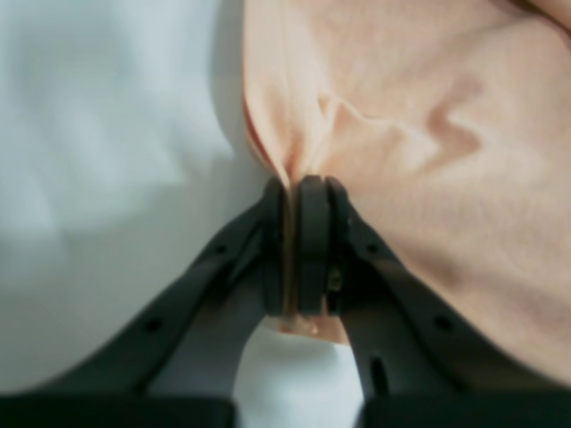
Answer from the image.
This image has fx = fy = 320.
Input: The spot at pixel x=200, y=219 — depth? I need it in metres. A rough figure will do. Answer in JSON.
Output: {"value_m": 0.13}
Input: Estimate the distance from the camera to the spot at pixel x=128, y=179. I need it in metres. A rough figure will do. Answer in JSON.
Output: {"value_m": 0.13}
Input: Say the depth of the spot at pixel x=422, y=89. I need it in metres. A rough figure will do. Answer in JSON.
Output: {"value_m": 0.13}
